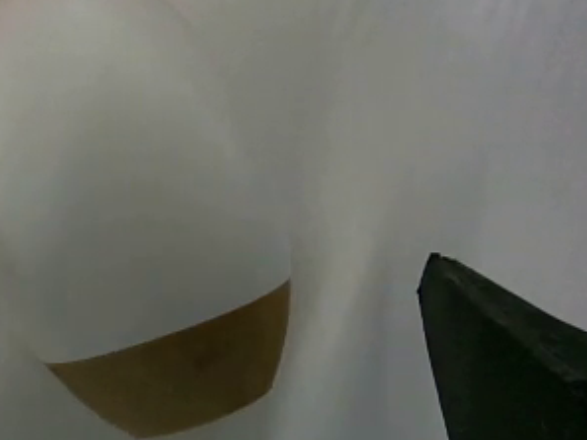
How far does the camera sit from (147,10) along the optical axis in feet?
0.535

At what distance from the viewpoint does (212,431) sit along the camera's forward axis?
19.4cm

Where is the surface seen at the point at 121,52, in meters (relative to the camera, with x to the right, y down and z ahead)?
(-0.037, -0.037, 0.165)

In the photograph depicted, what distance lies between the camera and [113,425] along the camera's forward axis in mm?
189

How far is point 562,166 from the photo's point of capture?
189 millimetres

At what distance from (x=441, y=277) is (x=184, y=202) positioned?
0.064 metres

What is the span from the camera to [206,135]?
0.567 feet

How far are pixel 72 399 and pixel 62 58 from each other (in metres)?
0.082

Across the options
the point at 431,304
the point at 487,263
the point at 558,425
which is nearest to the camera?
the point at 558,425

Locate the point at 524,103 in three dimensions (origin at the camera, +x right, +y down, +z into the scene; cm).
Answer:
(5.3, -2.7, 18.3)

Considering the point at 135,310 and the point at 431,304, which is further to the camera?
the point at 135,310

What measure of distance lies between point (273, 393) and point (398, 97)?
78 millimetres

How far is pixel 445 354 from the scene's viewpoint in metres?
0.138

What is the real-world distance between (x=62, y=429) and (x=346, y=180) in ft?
0.299

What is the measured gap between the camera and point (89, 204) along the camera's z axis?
0.173m

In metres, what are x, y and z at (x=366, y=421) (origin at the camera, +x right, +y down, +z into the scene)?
(0.018, 0.050, 0.200)

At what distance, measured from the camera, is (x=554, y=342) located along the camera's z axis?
10.2 cm

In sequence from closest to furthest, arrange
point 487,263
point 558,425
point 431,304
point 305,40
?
point 558,425, point 431,304, point 305,40, point 487,263

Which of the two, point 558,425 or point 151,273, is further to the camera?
point 151,273

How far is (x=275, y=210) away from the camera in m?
0.180

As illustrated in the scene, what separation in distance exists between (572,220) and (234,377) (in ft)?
0.295

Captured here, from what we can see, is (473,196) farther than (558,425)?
Yes

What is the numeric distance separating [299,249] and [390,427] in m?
0.054
